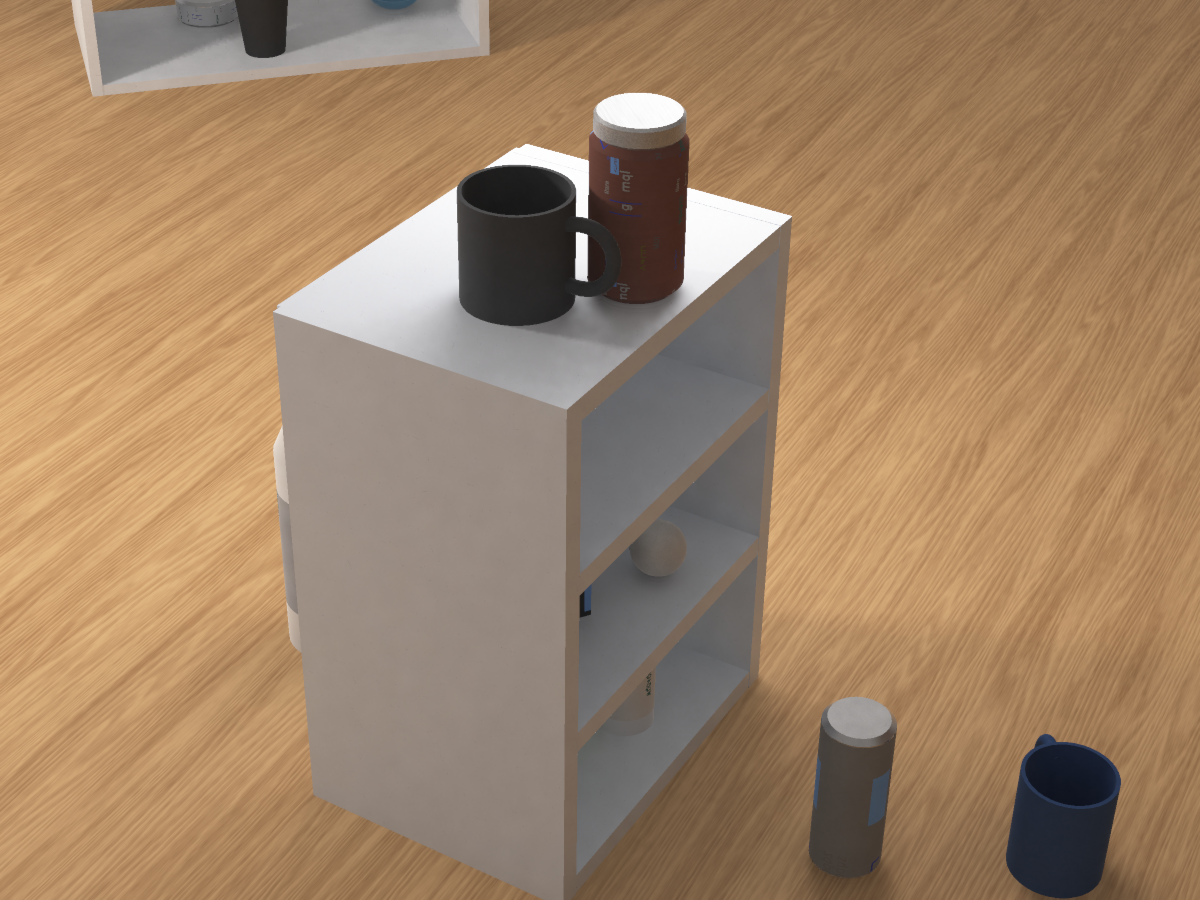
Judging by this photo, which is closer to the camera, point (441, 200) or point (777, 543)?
point (441, 200)

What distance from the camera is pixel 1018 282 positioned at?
2253mm

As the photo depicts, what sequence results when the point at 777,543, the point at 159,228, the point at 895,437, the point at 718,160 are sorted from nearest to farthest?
the point at 777,543 → the point at 895,437 → the point at 159,228 → the point at 718,160

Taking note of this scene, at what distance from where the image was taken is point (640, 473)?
4.645 feet

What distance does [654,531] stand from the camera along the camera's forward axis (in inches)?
59.76

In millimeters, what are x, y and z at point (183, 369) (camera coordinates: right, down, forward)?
(-422, -82, 2074)

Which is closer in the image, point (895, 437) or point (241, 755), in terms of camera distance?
point (241, 755)

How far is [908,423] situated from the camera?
2008mm

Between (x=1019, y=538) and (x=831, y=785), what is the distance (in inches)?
19.06

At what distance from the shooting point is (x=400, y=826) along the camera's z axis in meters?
1.517

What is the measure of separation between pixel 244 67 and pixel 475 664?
4.932ft

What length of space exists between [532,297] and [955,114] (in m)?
1.453

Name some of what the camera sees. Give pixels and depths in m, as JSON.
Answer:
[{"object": "jar", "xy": [639, 193], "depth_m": 1.290}, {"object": "mug", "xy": [1059, 832], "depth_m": 1.444}]

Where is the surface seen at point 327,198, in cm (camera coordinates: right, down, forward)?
(-31.9, -29.5, 240.1)

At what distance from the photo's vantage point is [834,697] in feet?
5.447

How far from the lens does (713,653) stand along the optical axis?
5.480 feet

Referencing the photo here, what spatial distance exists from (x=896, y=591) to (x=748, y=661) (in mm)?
193

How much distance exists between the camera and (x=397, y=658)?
1.426 m
